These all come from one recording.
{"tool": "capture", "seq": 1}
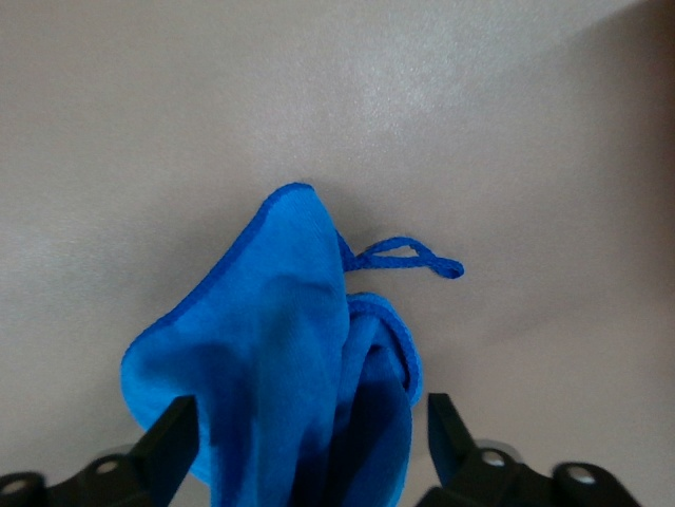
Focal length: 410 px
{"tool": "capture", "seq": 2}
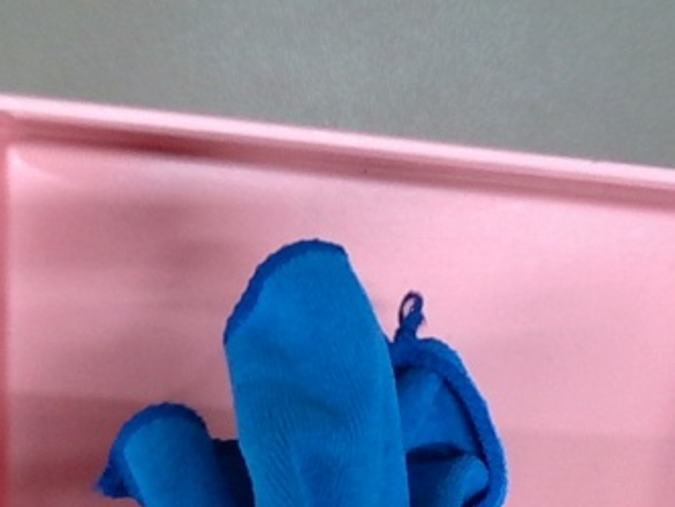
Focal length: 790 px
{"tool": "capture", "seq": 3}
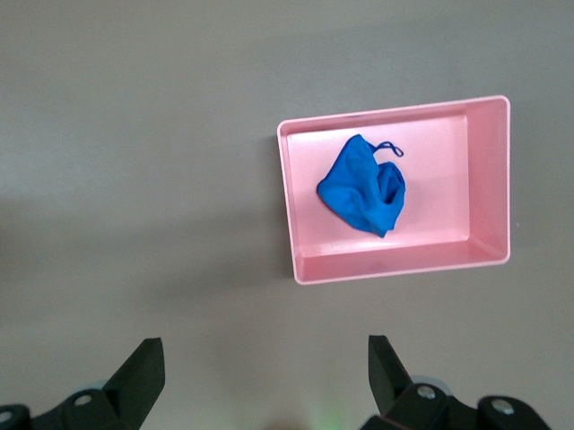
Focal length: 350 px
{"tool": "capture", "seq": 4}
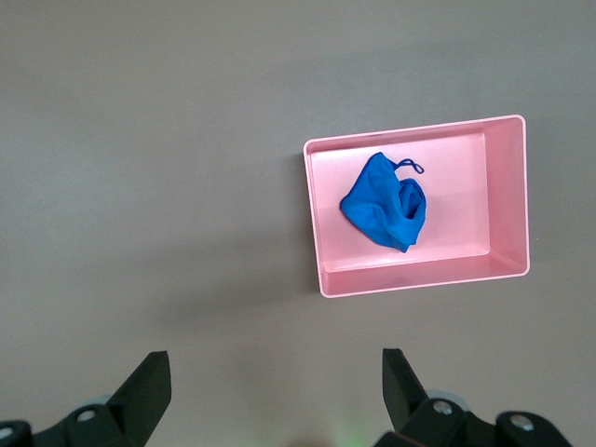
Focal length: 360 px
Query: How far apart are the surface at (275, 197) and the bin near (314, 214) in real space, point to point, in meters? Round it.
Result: 0.10 meters
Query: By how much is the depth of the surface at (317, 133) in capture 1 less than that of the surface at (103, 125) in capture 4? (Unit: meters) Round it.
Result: 0.45 meters
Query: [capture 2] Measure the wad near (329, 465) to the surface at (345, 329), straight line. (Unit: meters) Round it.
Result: 0.03 meters
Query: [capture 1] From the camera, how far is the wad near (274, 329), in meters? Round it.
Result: 0.15 meters
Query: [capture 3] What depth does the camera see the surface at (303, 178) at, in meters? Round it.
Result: 0.59 meters
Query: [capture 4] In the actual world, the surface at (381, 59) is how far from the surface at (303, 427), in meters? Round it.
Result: 0.69 meters
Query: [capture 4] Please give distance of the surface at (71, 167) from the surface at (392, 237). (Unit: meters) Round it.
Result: 0.57 meters
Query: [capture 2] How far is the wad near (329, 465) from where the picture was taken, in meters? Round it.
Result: 0.15 meters
